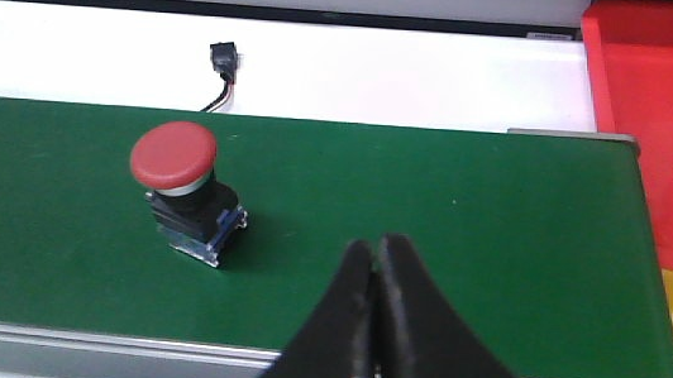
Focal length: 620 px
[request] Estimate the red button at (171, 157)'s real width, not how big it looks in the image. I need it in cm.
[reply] around 3.7 cm
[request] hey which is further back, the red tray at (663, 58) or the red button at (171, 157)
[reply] the red tray
